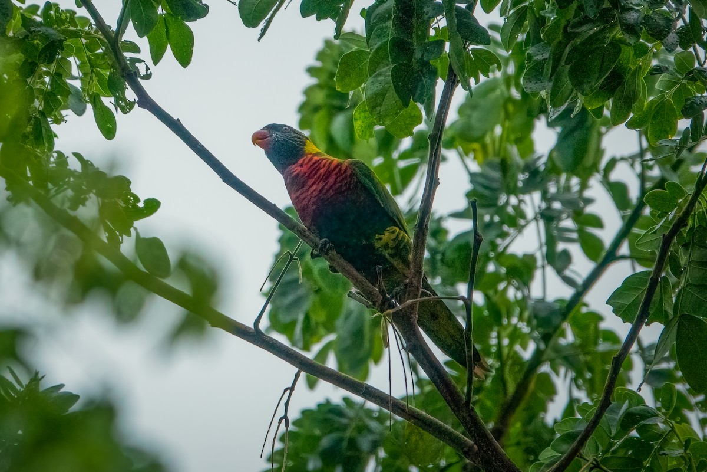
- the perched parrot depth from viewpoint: 65 cm
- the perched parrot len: 27 cm
